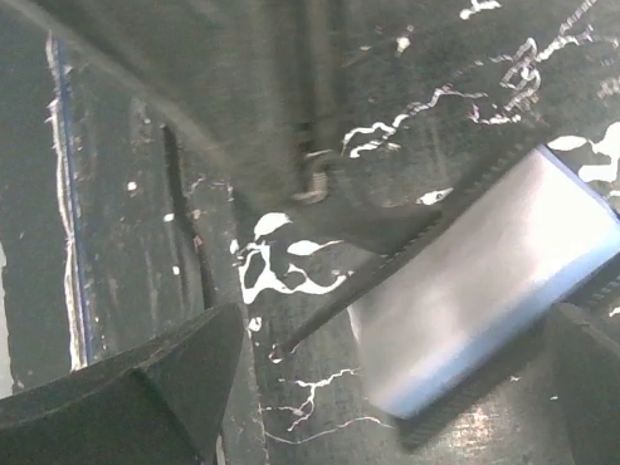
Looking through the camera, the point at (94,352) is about 0.304 m away.
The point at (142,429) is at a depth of 0.097 m.
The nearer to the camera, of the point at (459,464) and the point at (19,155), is the point at (459,464).
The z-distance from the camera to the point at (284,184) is 0.103 m.
